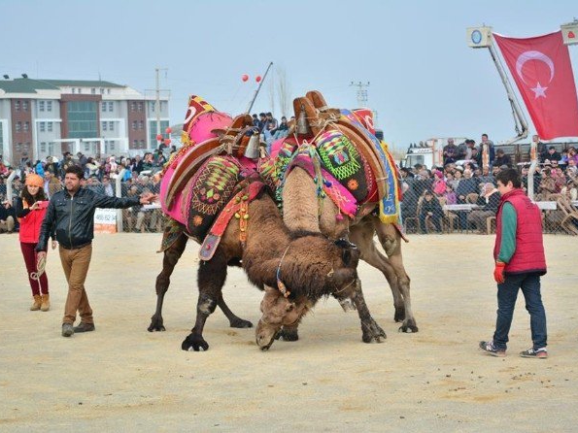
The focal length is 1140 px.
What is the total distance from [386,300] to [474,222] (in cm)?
955

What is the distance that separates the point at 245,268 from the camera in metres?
10.4

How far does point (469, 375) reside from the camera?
898 cm

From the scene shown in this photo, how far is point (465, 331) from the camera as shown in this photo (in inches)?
445

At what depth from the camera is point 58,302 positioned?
14.7 metres

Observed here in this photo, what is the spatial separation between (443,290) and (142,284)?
176 inches

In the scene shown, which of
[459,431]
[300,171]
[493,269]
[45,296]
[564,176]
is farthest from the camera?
[564,176]

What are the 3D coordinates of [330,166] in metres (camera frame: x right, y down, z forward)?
(0.42, -0.50, 11.33)

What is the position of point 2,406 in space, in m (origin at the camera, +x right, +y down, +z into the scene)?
(-2.10, 1.39, 8.30)

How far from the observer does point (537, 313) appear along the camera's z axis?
31.7 feet

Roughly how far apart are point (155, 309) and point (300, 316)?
3.62 m

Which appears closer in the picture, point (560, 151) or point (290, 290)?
point (290, 290)

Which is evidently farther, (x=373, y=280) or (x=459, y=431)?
(x=373, y=280)

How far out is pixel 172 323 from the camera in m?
12.7

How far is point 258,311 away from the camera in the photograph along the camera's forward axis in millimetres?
13497

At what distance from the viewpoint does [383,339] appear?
10917mm

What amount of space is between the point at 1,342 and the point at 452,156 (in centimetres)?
1770

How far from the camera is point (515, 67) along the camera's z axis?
2603 cm

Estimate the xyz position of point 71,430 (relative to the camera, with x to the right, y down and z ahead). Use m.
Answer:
(-1.43, 1.41, 7.47)

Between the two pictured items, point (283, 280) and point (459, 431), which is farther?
point (283, 280)

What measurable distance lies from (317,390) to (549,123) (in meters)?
18.1

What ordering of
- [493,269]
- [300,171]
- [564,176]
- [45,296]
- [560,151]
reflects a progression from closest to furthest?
[300,171] < [45,296] < [493,269] < [564,176] < [560,151]

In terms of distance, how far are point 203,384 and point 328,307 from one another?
16.2ft
